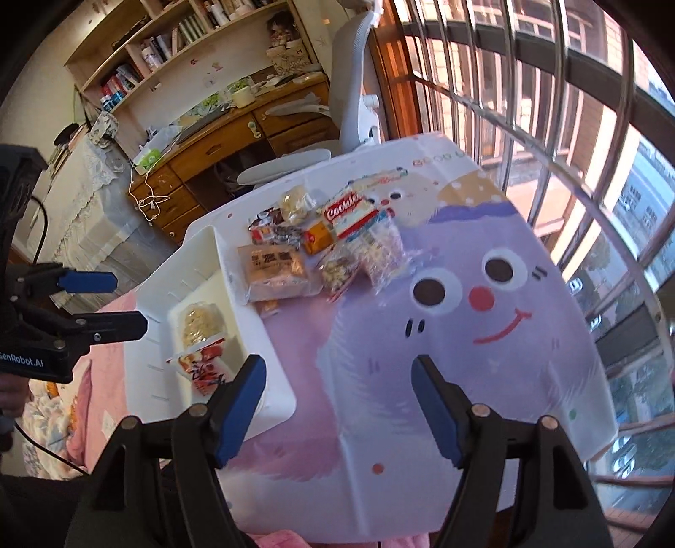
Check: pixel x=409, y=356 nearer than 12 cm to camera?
no

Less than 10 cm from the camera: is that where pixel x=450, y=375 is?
no

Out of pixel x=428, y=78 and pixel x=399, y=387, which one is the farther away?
It's pixel x=428, y=78.

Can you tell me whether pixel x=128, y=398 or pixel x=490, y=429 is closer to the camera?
Pixel x=490, y=429 is closer.

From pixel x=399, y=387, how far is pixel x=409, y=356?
That's roughly 3.7 cm.

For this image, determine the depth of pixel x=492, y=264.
Approximately 29.7 cm.

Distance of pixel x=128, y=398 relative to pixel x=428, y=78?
About 101.7 cm apart.

